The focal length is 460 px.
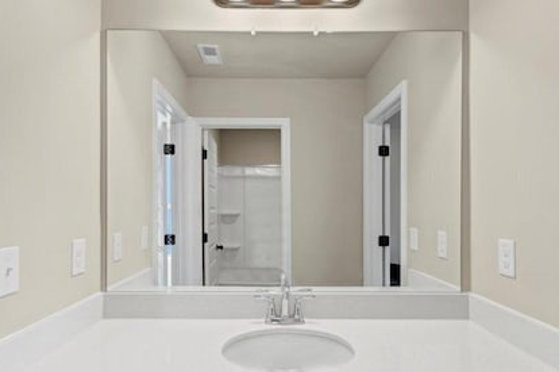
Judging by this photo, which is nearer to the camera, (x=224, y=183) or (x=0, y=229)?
(x=0, y=229)

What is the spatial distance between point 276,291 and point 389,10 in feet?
3.78

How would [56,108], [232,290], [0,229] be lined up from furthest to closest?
[232,290] > [56,108] > [0,229]

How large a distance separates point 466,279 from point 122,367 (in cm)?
124

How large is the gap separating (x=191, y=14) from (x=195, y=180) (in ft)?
2.07

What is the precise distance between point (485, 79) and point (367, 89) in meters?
0.41

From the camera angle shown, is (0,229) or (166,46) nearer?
(0,229)

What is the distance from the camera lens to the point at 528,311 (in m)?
1.35

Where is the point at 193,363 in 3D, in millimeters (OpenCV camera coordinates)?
(-236, 486, 1248)

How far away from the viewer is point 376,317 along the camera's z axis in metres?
1.74

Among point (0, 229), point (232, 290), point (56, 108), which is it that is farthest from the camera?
point (232, 290)

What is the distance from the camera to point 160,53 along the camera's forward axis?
1.78 meters

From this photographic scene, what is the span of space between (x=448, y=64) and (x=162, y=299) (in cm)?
140

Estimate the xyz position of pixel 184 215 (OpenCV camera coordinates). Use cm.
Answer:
(-38, 12, 181)

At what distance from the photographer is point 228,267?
5.77ft

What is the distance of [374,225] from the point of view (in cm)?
180

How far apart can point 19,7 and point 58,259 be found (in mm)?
713

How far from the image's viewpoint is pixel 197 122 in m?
1.79

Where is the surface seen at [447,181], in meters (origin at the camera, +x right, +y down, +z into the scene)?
(0.64, -0.01, 1.76)

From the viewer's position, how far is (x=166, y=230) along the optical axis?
5.91 feet

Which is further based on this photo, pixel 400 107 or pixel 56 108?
pixel 400 107

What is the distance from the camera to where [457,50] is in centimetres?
177

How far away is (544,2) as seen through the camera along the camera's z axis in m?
1.29
